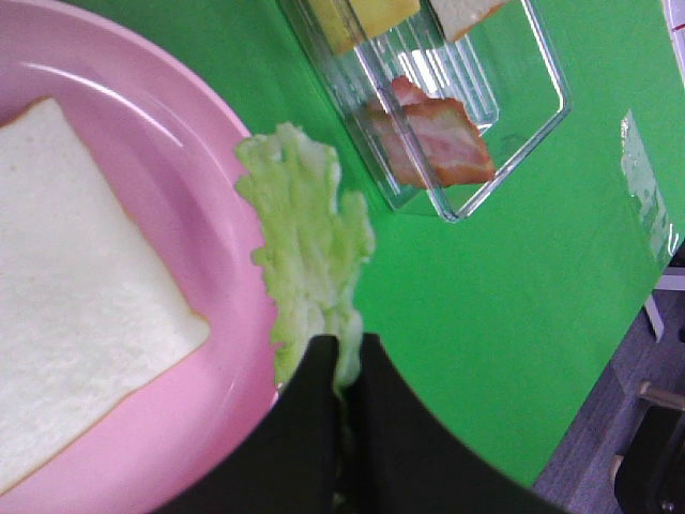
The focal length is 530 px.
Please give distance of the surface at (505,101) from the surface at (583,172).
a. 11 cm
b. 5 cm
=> a
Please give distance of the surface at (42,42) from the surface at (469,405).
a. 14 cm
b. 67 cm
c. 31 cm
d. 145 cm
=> c
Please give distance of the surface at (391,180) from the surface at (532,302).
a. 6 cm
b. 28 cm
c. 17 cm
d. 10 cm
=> c
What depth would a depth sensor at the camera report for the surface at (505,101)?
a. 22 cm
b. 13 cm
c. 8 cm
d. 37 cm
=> d
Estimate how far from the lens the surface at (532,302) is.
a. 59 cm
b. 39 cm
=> b
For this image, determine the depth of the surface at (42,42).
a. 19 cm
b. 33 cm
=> a
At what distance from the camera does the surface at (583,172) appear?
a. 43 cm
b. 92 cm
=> a
